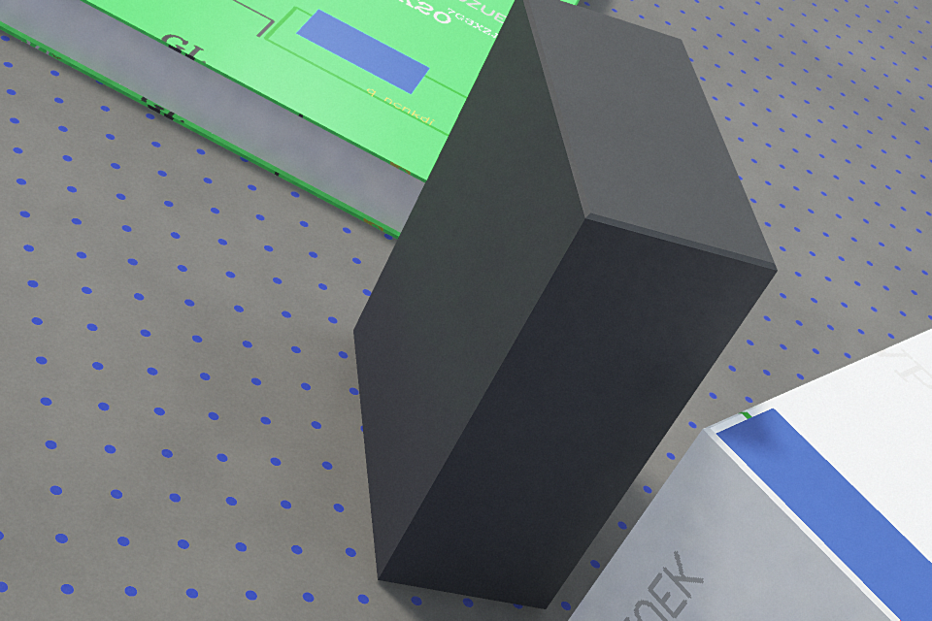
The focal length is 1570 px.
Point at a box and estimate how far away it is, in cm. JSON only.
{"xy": [549, 305], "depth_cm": 27.6}
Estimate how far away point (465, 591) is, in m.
0.325
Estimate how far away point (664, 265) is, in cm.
27.3
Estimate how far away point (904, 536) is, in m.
0.285
